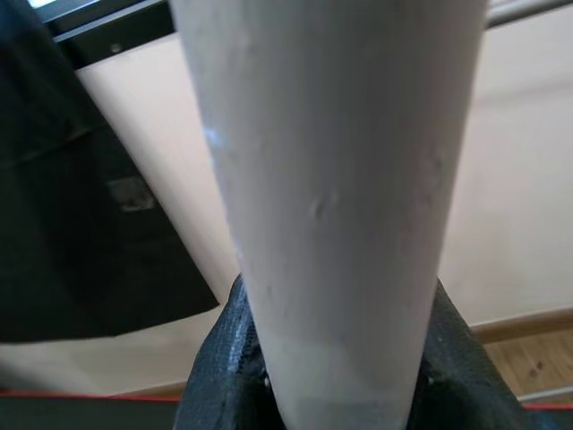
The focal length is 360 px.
Check which of pixel (90, 61) and pixel (423, 47) is farther from the camera. Answer: pixel (90, 61)
Are the camera and pixel (190, 187) separated by more than 71 cm? Answer yes or no. Answer: no
From where the camera is, is pixel (329, 296) the more distant one compared to pixel (17, 72)? Answer yes or no. Answer: no
camera to pixel (157, 140) distance pls
Measure in cm. Leave out the unit. Answer: 50.6
Not the pixel distance, the real one: how far is pixel (90, 61) from pixel (190, 187)? Measure in cm. Leave out the unit. Answer: 20.8
